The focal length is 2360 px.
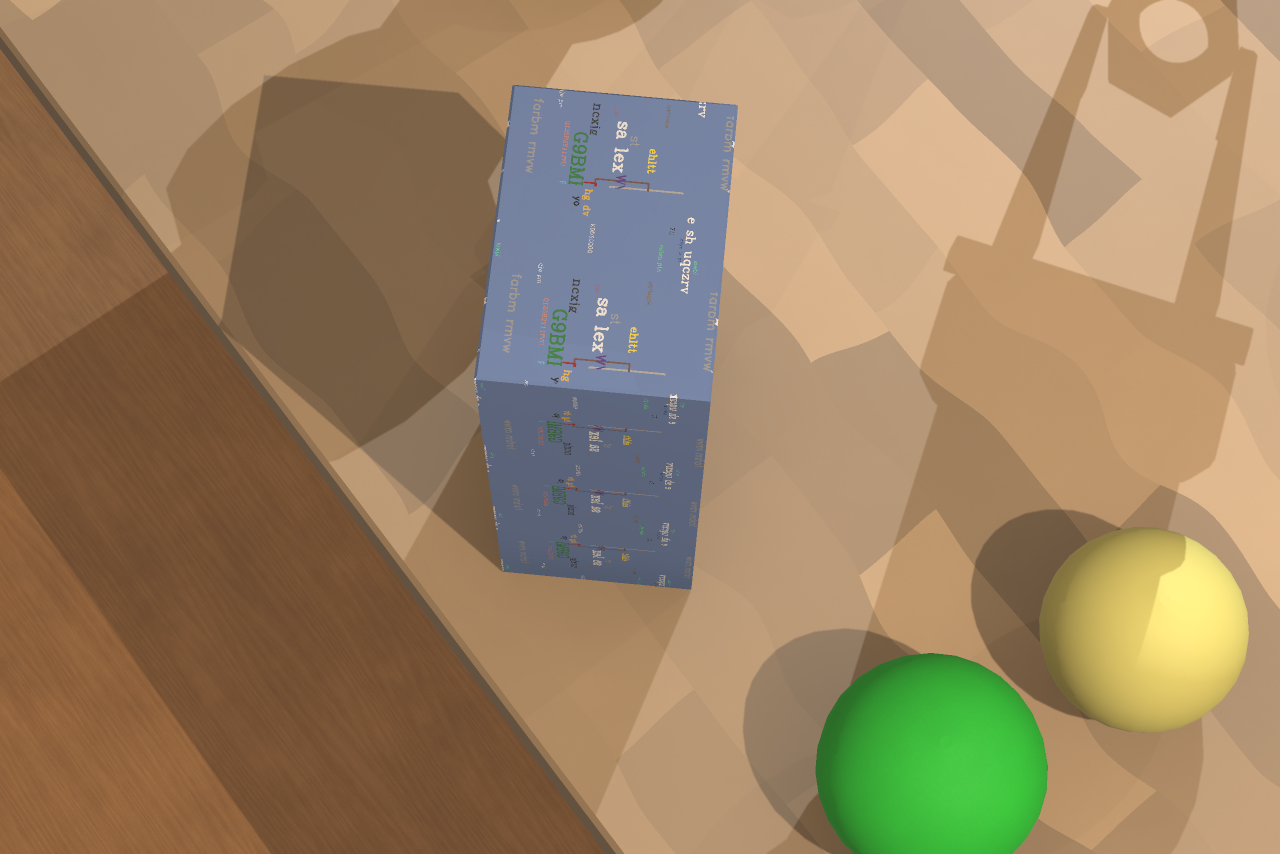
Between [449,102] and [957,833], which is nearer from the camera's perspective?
[957,833]

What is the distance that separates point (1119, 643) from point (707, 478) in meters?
0.16

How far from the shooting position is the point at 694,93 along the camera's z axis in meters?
0.87

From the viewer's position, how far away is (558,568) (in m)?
0.80

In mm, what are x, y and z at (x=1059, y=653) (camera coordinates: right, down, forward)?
(134, 72, 752)

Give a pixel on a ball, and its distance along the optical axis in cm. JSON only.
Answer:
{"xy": [1144, 630], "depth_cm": 73.4}

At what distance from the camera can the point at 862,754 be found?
72.0cm

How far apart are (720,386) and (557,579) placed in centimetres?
9.1

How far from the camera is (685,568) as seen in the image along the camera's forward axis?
0.78 meters

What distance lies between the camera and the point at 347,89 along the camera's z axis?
87.2cm

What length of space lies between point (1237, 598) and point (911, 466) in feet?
0.41

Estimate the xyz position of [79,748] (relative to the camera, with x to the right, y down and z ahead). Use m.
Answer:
(-0.336, 0.193, 1.412)

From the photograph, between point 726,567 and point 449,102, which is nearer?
point 726,567

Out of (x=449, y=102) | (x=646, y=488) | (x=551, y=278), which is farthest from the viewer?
(x=449, y=102)

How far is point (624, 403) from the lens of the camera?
0.65 m

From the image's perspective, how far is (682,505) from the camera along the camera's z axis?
722 millimetres

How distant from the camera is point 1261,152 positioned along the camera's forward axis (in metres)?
0.87

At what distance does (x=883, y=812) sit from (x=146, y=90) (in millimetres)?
385
